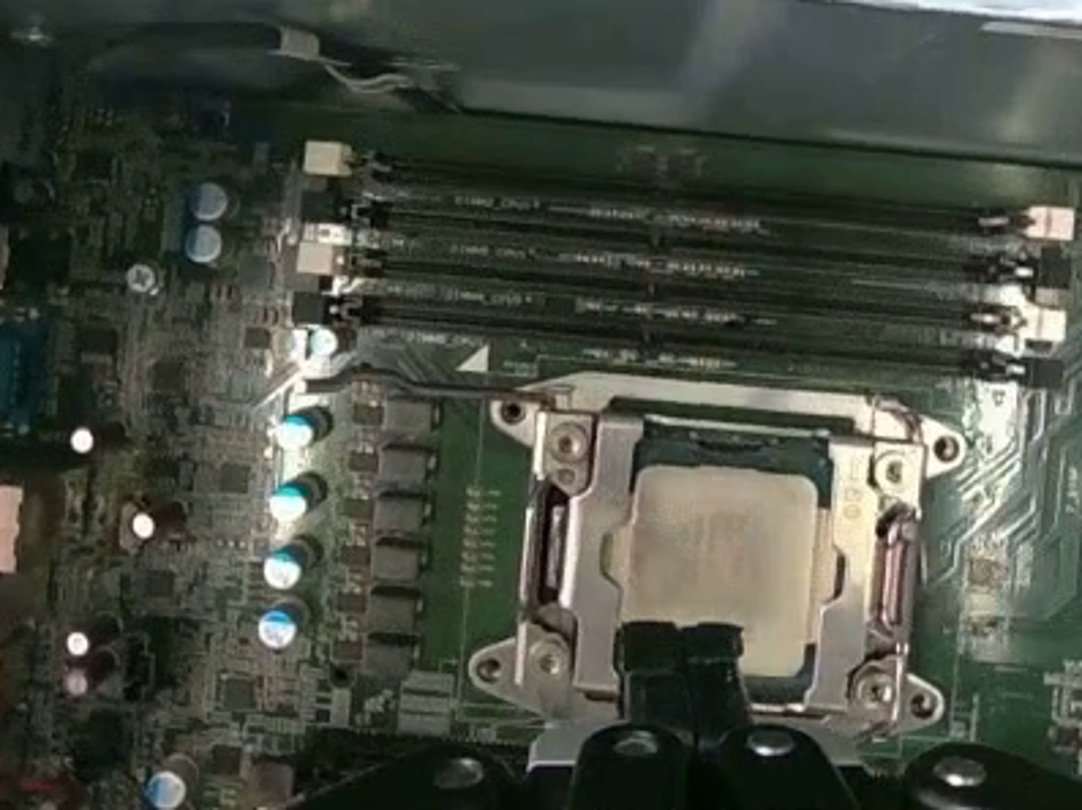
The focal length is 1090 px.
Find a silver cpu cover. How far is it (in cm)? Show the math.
Pixel: (658, 519)
Opposite edges: (528, 541), (917, 570)
Size in the image = sqrt((917 - 528)**2 + (570 - 541)**2) = 390 px
Real size ~ 8.2 cm
Distance = focal length * real size / size in the image = 1090 * 8.2 / 390 = 22.9 cm
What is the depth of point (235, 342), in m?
0.23
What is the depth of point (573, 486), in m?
0.23
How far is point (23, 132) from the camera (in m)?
0.19
